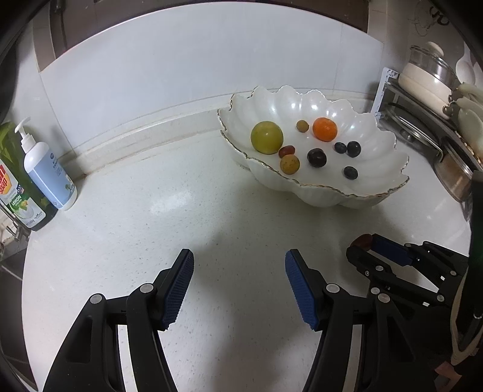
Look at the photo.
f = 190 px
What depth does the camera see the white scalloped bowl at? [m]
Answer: Roughly 0.217 m.
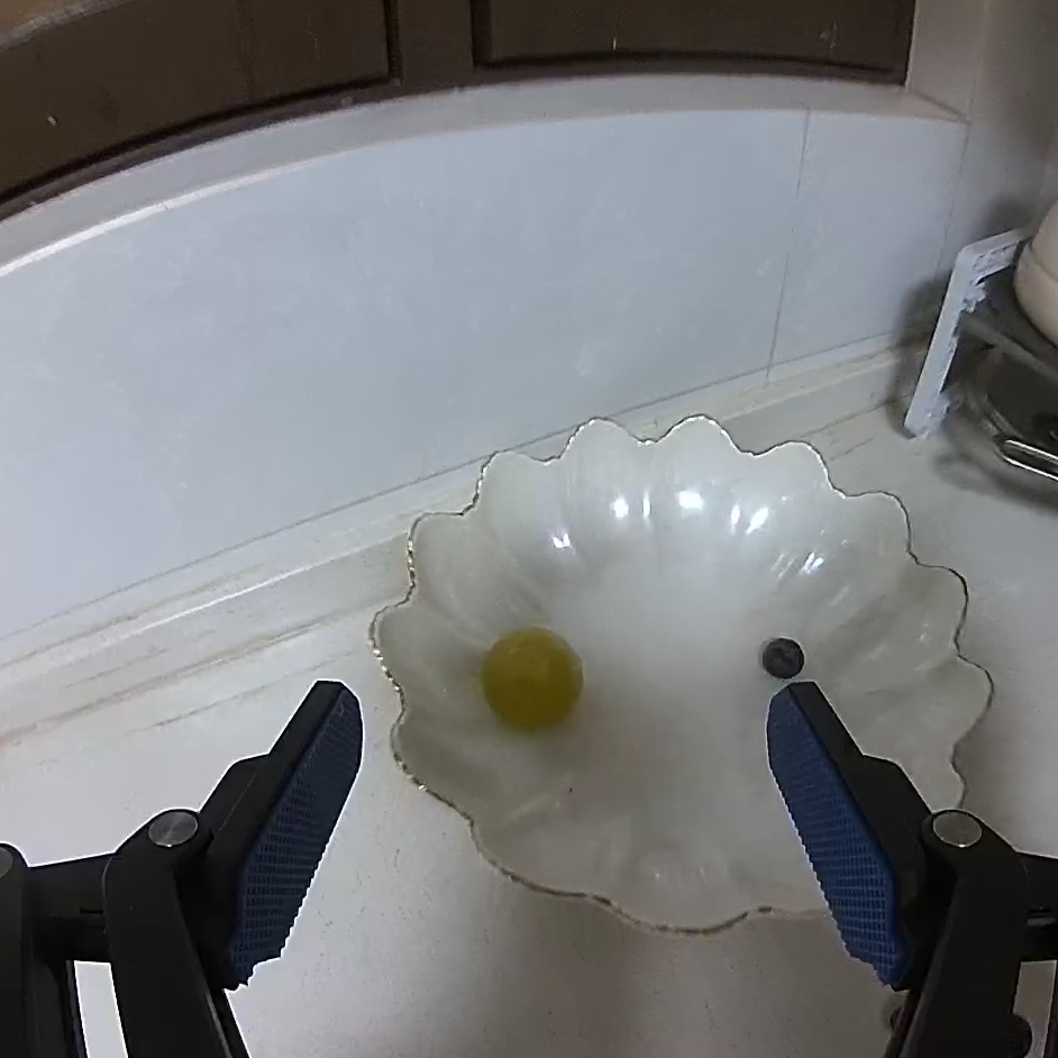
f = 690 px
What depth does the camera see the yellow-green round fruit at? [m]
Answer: Roughly 0.302 m.
